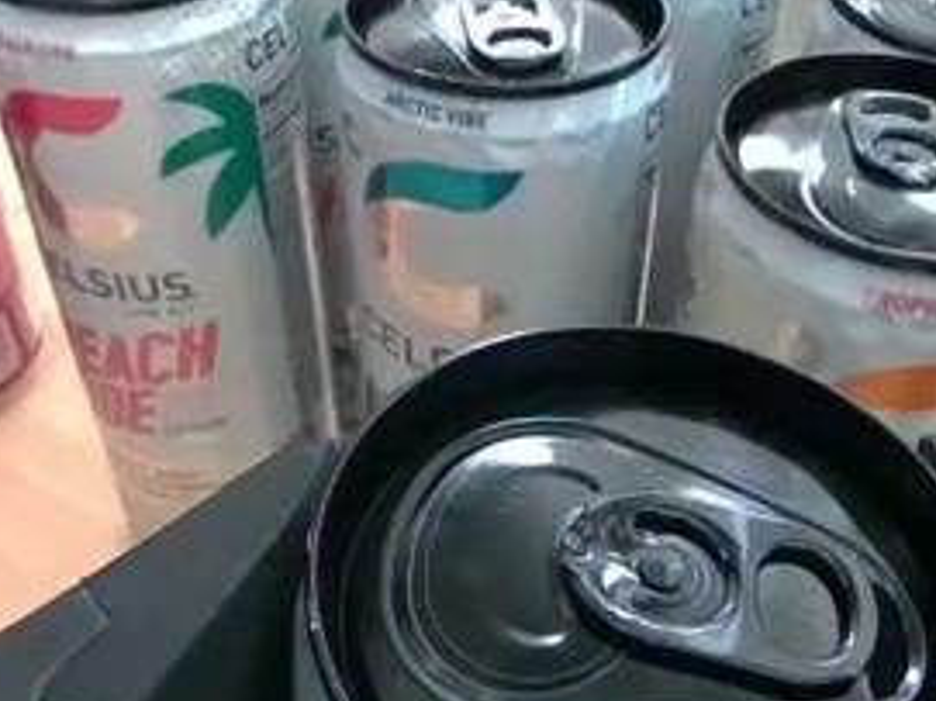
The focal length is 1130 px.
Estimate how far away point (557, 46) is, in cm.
17.9
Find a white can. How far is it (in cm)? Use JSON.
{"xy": [903, 188], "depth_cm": 15.4}
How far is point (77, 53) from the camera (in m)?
0.185
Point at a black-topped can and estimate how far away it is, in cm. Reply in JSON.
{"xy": [657, 664], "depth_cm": 8.4}
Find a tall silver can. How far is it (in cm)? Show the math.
Location: (502, 67)
Endpoints: (343, 181), (653, 168)
Size in pixels = √((653 - 343)² + (181 - 168)²) = 310 px
True size ≈ 5.1 cm
Depth = focal length × true size / size in pixels = 1130 × 5.1 / 310 = 18.6 cm
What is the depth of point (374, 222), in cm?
18.7
